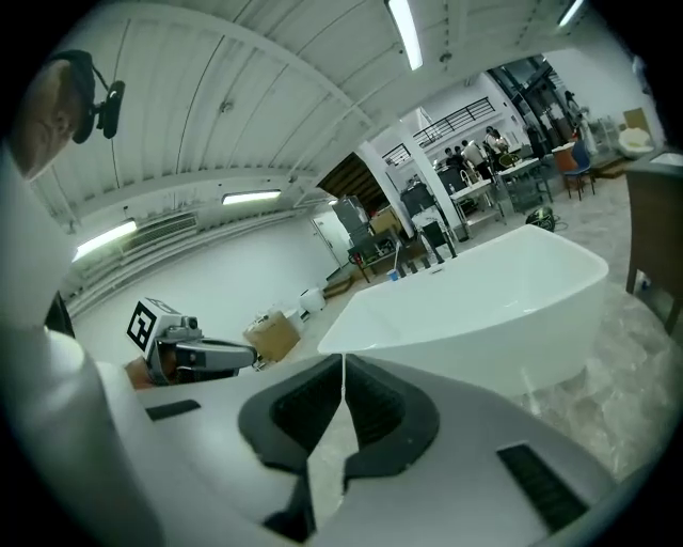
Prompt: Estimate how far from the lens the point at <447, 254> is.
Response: ~2.41 m

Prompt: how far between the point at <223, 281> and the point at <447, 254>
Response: ~4.14 m

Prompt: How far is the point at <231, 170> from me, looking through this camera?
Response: ~1.81 m

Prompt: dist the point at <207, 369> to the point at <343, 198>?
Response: ~3.85 m

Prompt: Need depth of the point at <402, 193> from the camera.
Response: ~2.96 m

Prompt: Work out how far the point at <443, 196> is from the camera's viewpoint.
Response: ~2.39 m

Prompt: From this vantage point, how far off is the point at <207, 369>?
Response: ~0.14 m

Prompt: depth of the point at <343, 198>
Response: ~3.50 m

